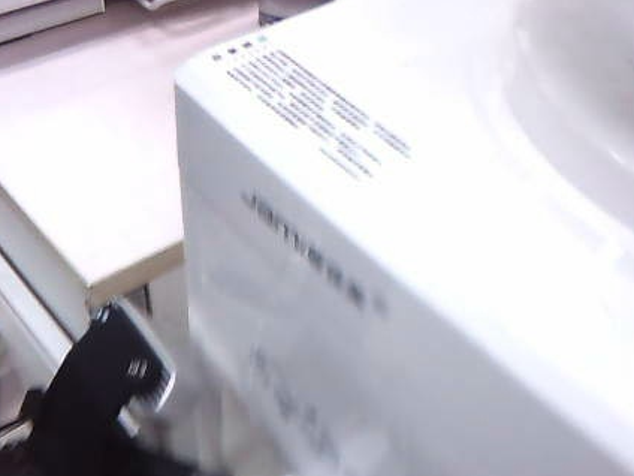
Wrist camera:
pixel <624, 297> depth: 17.9 cm
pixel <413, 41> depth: 25.6 cm
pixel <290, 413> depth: 27.4 cm
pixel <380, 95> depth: 23.3 cm
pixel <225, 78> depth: 23.3 cm
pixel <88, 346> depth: 31.2 cm
